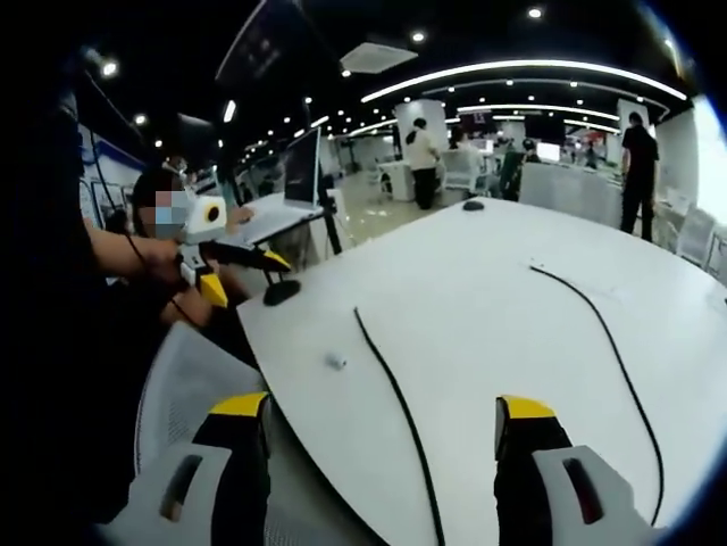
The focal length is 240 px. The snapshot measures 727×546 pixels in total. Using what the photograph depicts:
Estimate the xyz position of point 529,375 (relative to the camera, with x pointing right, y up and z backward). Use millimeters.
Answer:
(217, -130, -265)

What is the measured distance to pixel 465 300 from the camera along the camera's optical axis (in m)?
0.441

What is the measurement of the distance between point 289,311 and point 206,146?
1.198 m

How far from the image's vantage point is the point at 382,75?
331.6 cm

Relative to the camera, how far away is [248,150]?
13.556ft

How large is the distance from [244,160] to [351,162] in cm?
257.0

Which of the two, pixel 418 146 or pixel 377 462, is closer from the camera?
pixel 377 462

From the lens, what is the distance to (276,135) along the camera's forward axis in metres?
4.175

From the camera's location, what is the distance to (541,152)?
2.458m

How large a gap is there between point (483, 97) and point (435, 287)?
623.6 cm

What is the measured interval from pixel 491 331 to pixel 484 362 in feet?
0.220

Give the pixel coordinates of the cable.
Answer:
[392, 381]

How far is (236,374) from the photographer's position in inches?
12.26

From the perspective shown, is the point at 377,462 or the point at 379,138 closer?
the point at 377,462

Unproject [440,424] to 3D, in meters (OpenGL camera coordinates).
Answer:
(0.079, -0.169, -0.243)

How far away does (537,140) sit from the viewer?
2.384 m

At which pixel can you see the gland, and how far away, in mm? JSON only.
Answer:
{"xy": [335, 362], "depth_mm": 362}

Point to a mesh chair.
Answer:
(194,388)

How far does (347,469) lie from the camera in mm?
209
